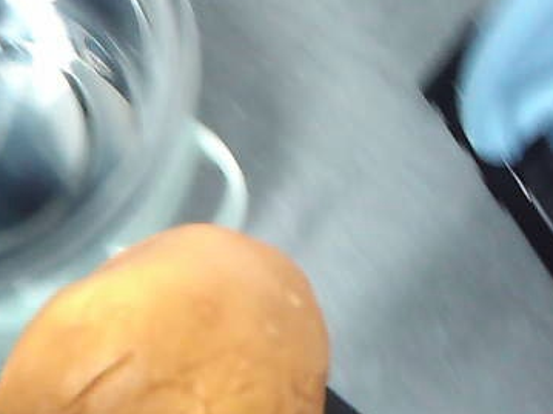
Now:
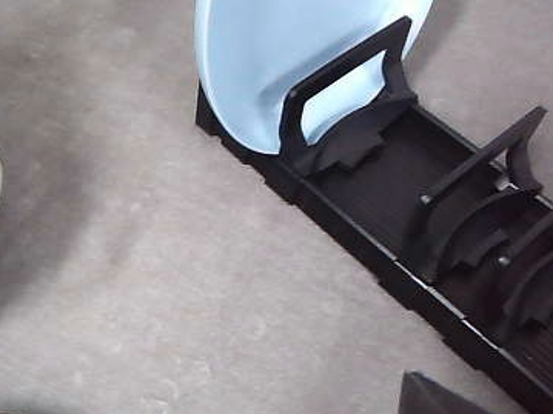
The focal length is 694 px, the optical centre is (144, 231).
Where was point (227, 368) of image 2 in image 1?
[390, 378]
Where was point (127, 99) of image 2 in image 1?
[349, 45]
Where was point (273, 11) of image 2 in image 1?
out of view
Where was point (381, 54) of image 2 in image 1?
out of view
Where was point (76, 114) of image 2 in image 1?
[290, 54]
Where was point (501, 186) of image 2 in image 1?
out of view
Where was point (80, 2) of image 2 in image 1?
out of view
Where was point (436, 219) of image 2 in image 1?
out of view
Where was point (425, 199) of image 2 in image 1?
out of view
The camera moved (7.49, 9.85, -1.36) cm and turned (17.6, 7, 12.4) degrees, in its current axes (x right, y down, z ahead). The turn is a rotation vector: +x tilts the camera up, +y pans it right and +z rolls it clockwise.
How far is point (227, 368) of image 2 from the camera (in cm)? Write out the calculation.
Same point in image 1: (390, 378)
Lens distortion: small
With the camera's turn undone = (390, 378) rotated by (-17.6, -7, -12.4) degrees = (370, 557)
Disparity in y = 557 − 368 = 189 px
Pixels from centre = 557 − 231 = 326 px
Depth = (focal length × move down − pixels from centre × move ahead) / disparity = (694 × 9.85 − 326 × (-1.36)) / 189 = (6835.9 − (-443.36)) / 189 = 7279.26 / 189 = 38.5 cm
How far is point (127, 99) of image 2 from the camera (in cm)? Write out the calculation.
Same point in image 1: (349, 45)
Lens distortion: small
With the camera's turn undone = (349, 45) rotated by (-17.6, -7, -12.4) degrees = (234, 235)
Disparity in y = 235 − 99 = 136 px
Pixels from centre = 235 − 231 = 4 px
Depth = (focal length × move down − pixels from centre × move ahead) / disparity = (694 × 9.85 − 4 × (-1.36)) / 136 = (6835.9 − (-5.44)) / 136 = 6841.34 / 136 = 50.3 cm
